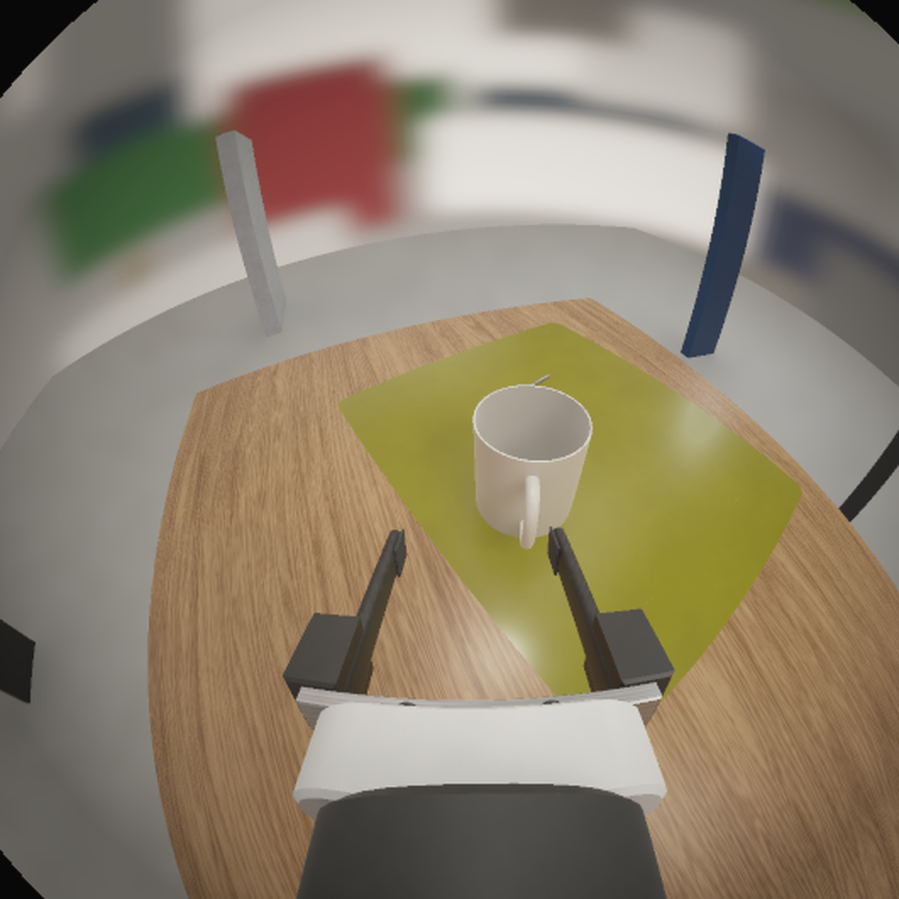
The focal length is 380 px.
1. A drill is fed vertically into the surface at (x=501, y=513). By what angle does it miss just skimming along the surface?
0 degrees.
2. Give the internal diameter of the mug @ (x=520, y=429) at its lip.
0.087m.
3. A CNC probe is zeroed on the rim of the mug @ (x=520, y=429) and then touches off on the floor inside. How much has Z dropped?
0.091m.
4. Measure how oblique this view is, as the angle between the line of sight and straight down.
46 degrees.
